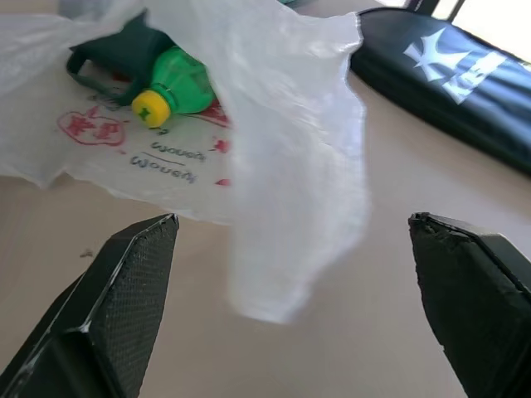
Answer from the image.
(1) will need to grip the yellow cap, how wide is it
Use a full sentence.
Solution: To grasp the yellow cap, the gripper must open about 1.1 inches.
